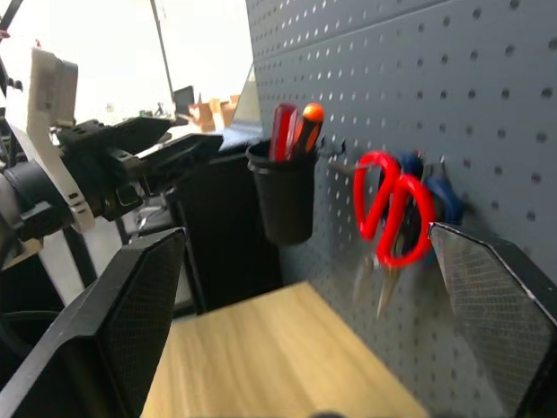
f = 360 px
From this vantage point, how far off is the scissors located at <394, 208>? About 0.276 m
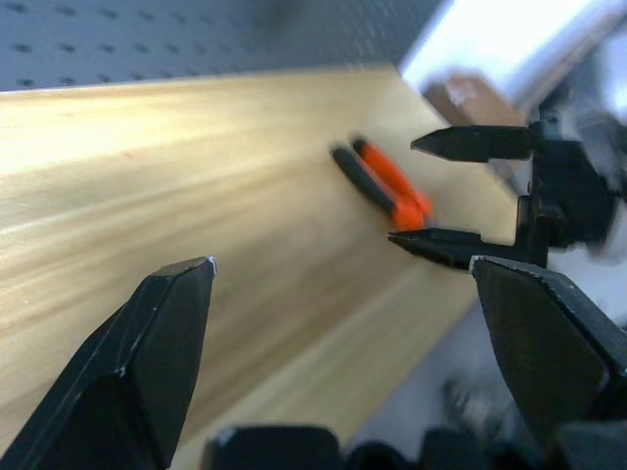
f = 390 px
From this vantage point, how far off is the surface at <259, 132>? About 0.326 m
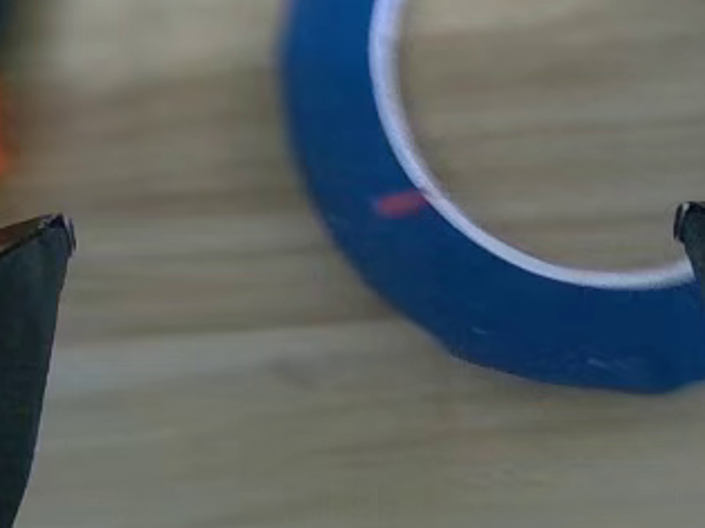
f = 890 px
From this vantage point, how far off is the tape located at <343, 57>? About 0.162 m
